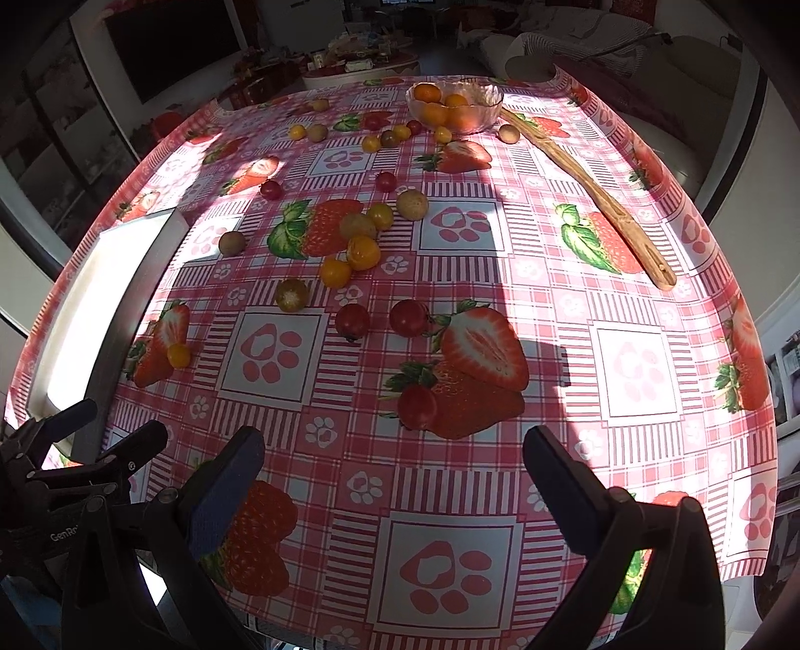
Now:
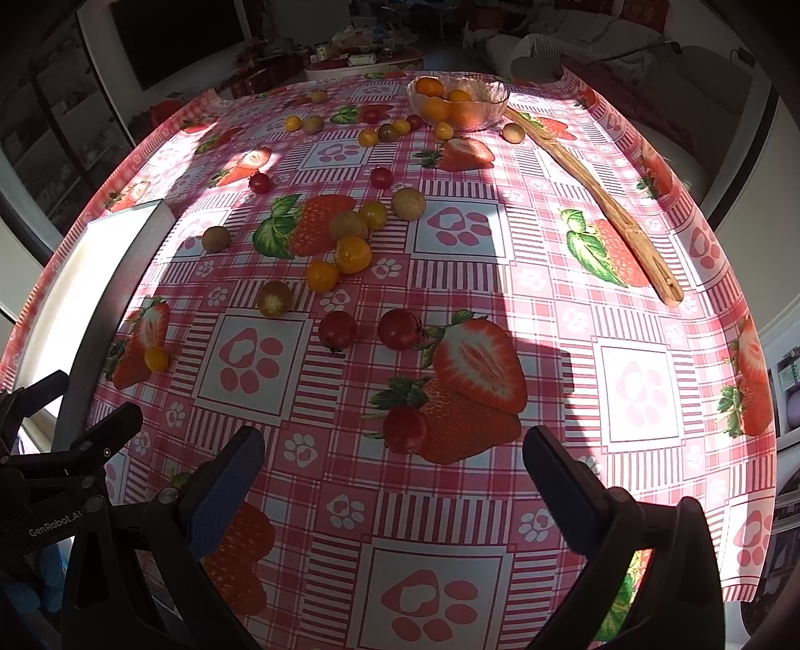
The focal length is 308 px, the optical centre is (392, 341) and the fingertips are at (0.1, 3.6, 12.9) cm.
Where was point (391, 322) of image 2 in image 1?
[401, 312]
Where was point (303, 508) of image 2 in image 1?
[324, 487]
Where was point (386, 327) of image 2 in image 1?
[397, 317]
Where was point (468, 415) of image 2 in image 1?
[475, 393]
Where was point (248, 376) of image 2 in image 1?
[269, 367]
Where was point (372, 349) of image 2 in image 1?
[384, 338]
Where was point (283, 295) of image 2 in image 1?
[300, 292]
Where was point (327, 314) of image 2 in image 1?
[342, 308]
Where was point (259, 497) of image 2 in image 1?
[282, 478]
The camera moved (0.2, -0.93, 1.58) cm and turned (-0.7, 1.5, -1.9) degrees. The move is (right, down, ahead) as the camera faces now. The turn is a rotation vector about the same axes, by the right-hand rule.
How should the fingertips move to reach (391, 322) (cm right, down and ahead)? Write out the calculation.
Same point in image 1: (401, 312)
Lens distortion: small
With the camera's turn undone = (401, 312) rotated by (0.7, -1.5, 1.9) degrees = (394, 308)
Disparity in y = 308 - 322 = -14 px
Pixels from centre = 308 - 341 = -33 px
Depth = (focal length × move down - pixels from centre × move ahead) / disparity = (308 × (-0.93) - (-33) × 1.58) / (-14) = (-286.44 - (-52.14)) / (-14) = -234.3 / (-14) = 16.7 cm
Right of the camera = (x - centre x) × depth / focal length = (391 - 392) × 16.7 / 308 = -0.1 cm
Down from the camera = (y - centre y) × depth / focal length = (322 - 341) × 16.7 / 308 = -1.0 cm
Offset = (right, down, depth) - fingertips = (-0.1, -1.0, 16.7) - (0.1, 3.6, 12.9) = (-0.2, -4.6, 3.8) cm
Between the fingers? no
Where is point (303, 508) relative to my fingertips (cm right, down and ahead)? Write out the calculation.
Same point in image 1: (324, 487)
Lens distortion: too large to triangulate
Estimated depth ≈ 13.6 cm
Right of the camera ≈ -4.5 cm
Down from the camera ≈ 8.5 cm
Offset = (right, down, depth) - fingertips = (-4.5, 8.5, 13.6) - (0.1, 3.6, 12.9) = (-4.6, 4.9, 0.7) cm
Between the fingers? no
